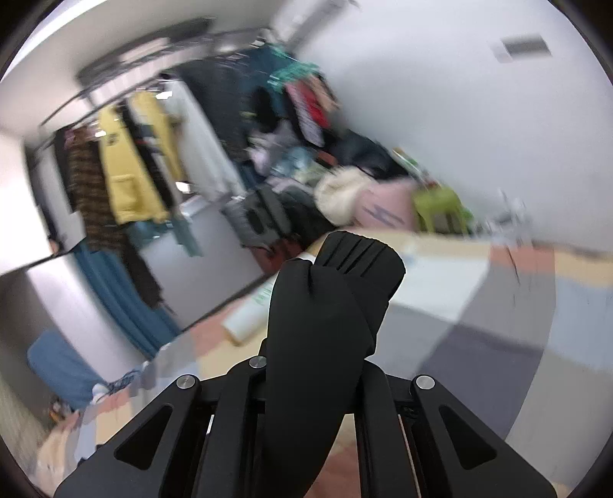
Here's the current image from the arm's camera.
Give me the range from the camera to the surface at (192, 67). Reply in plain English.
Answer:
I'd estimate 0.89 meters.
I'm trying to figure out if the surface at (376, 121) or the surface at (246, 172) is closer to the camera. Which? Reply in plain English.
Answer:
That's the surface at (376, 121).
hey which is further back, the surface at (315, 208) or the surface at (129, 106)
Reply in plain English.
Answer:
It would be the surface at (315, 208).
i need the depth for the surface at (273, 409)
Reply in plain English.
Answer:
The depth is 0.07 meters.
